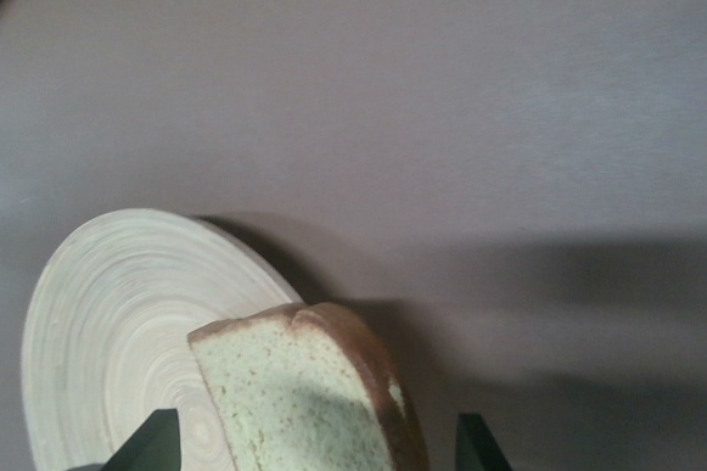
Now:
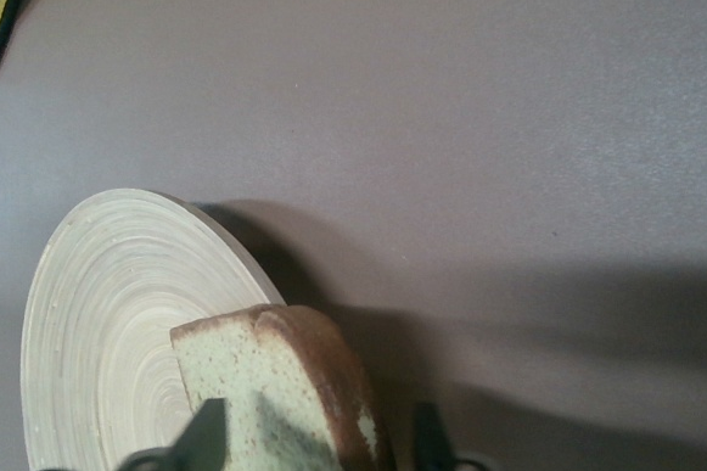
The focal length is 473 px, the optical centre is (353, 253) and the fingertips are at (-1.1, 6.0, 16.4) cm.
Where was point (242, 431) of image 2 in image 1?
[277, 413]
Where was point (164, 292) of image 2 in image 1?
[173, 301]
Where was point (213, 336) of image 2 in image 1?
[242, 335]
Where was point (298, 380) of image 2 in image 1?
[336, 362]
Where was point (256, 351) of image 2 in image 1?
[292, 343]
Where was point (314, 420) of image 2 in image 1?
[352, 393]
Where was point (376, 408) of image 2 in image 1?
[399, 378]
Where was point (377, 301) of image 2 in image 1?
[376, 292]
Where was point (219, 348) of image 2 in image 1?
[250, 345]
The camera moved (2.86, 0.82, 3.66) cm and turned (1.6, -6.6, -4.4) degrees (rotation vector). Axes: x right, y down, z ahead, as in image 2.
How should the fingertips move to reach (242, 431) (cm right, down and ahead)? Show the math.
Match in image 1: (277, 413)
Lens distortion: small
Corrected for the turn = (277, 413) rotated by (-1.6, 6.6, 4.4) degrees = (319, 421)
Disparity in x = 319 - 242 = 77 px
Pixels from centre = 319 - 353 = -34 px
Depth = (focal length * move right - pixels from centre * move ahead) / disparity = (473 * 2.86 - (-34) * 3.66) / 77 = (1352.78 - (-124.44)) / 77 = 1477.22 / 77 = 19.2 cm
Right of the camera = (x - centre x) * depth / focal length = (242 - 353) * 19.2 / 473 = -4.5 cm
Down from the camera = (y - centre y) * depth / focal length = (431 - 253) * 19.2 / 473 = 7.2 cm
Offset = (right, down, depth) - fingertips = (-4.5, 7.2, 19.2) - (-1.1, 6.0, 16.4) = (-3.4, 1.2, 2.8) cm
Between the fingers? no
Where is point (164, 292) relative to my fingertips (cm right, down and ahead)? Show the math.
Match in image 1: (173, 301)
Lens distortion: small
Corrected for the turn = (173, 301) rotated by (-1.6, 6.6, 4.4) degrees = (229, 301)
Disparity in x = 229 - 164 = 65 px
Pixels from centre = 229 - 353 = -124 px
Depth = (focal length * move right - pixels from centre * move ahead) / disparity = (473 * 2.86 - (-124) * 3.66) / 65 = (1352.78 - (-453.84)) / 65 = 1806.62 / 65 = 27.8 cm
Right of the camera = (x - centre x) * depth / focal length = (164 - 353) * 27.8 / 473 = -11.1 cm
Down from the camera = (y - centre y) * depth / focal length = (292 - 253) * 27.8 / 473 = 2.3 cm
Offset = (right, down, depth) - fingertips = (-11.1, 2.3, 27.8) - (-1.1, 6.0, 16.4) = (-10.0, -3.7, 11.4) cm
Between the fingers? no
